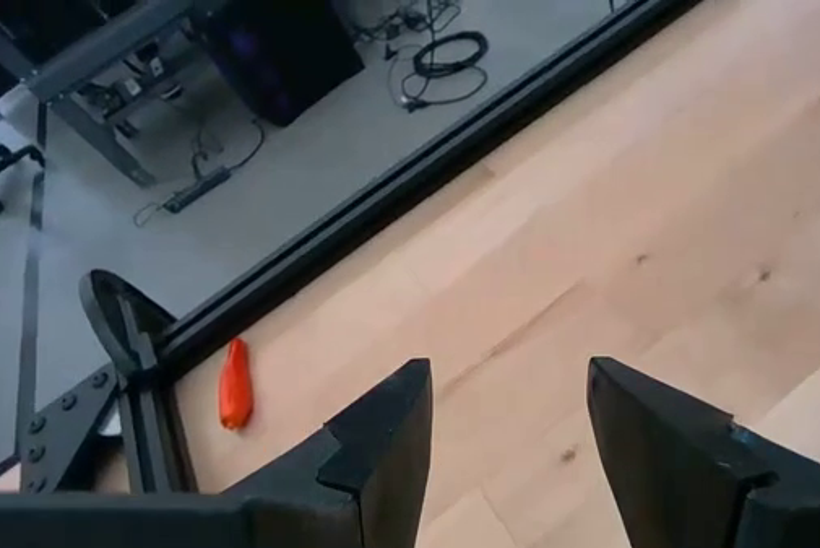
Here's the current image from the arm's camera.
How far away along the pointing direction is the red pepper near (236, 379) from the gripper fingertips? 5.7 in.
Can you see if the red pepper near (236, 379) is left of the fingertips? Yep.
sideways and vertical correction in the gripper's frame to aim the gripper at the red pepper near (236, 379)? 5.0 in left, 3.1 in down.
